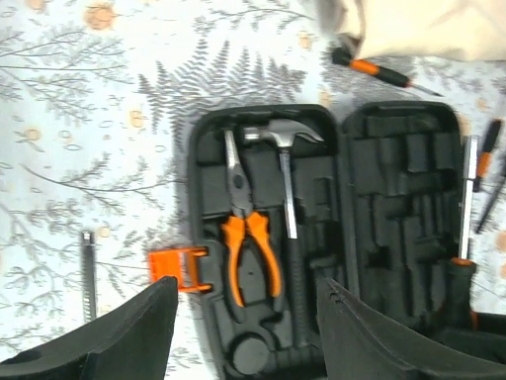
Scanning the photo from right to left, which object comes up first: the orange-handled pliers at <245, 218> or the black-and-orange rubber-handled screwdriver at <491, 137>?
Answer:
the black-and-orange rubber-handled screwdriver
Which side of the black-and-orange rubber-handled screwdriver at <491, 137>, left or right, should a spoon go if it must sit between the black-and-orange rubber-handled screwdriver at <491, 137> and the small hammer at <280, 131> in the picture?
Answer:
left
Treating the picture as a map oriented with south at the top, which is further south: the small hammer at <280, 131> or the orange-handled pliers at <245, 218>?
Answer:
the small hammer
